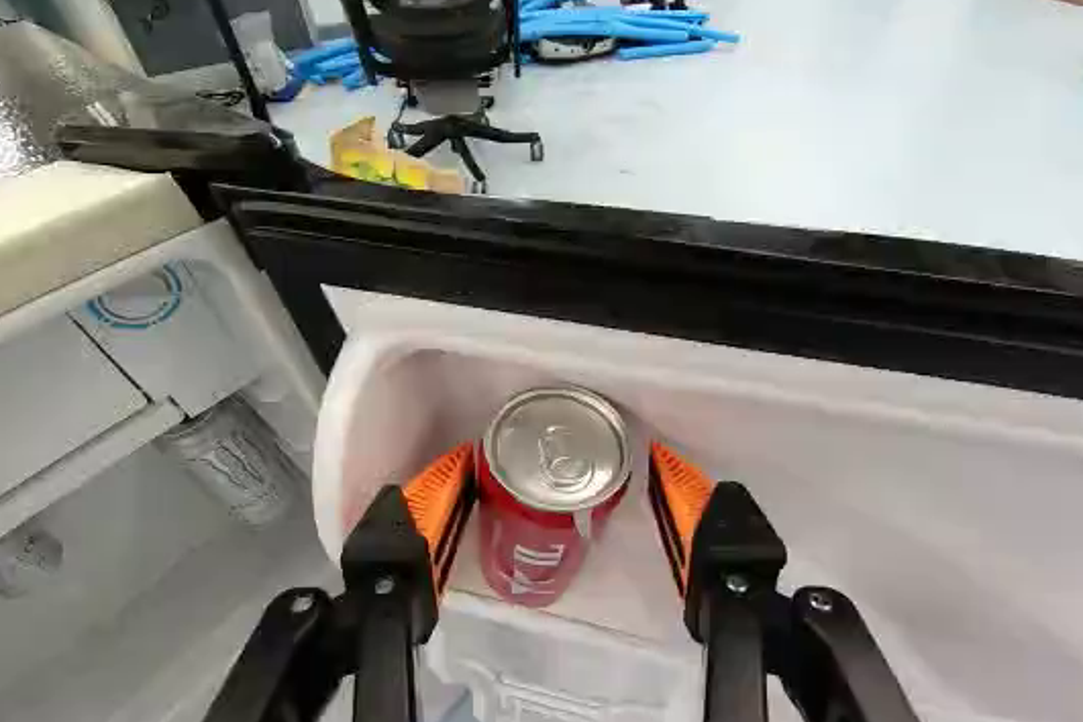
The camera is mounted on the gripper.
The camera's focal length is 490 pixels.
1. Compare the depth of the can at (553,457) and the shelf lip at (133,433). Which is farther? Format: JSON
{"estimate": "shelf lip"}
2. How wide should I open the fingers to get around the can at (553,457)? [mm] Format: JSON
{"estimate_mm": 50}
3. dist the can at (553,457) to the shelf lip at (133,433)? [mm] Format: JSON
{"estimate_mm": 265}
